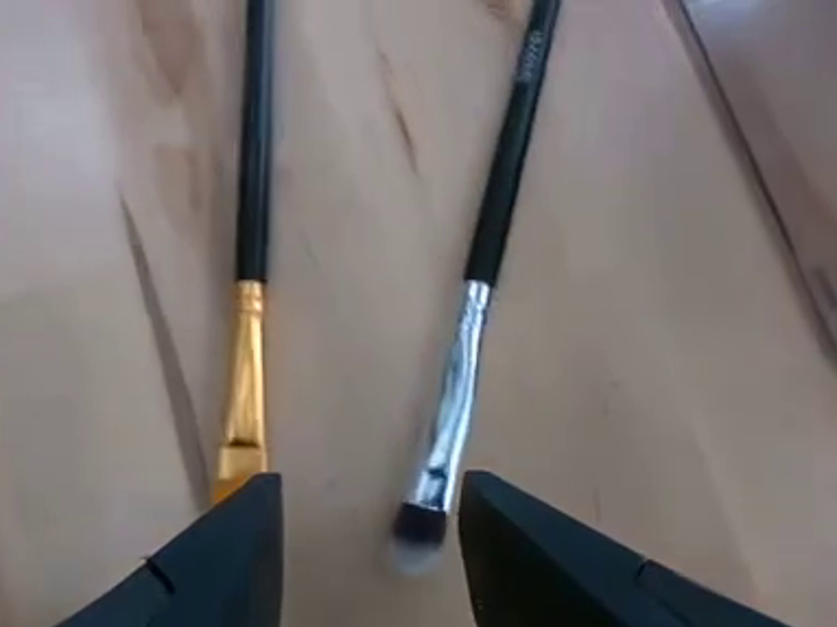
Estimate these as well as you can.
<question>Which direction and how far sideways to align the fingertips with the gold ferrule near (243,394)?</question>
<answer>It's 24 mm left.</answer>
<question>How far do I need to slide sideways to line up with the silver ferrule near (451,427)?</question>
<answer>Roughly 12 mm right.</answer>
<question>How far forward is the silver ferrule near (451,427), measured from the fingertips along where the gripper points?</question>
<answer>Close to 17 mm.</answer>
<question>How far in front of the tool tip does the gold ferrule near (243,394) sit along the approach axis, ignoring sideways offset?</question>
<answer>Looks like 19 mm.</answer>
